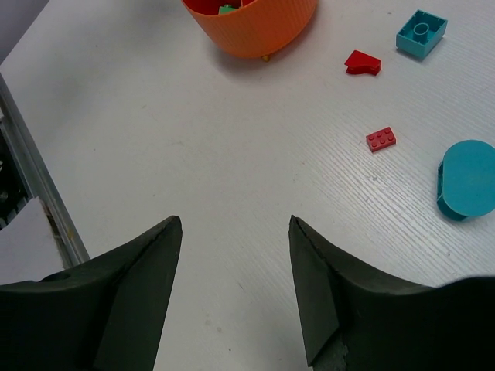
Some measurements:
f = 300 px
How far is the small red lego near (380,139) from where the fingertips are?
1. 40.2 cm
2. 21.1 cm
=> 2
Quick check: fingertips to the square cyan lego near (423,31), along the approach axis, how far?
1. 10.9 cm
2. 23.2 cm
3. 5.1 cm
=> 2
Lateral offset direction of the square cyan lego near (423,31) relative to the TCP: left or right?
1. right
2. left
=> 1
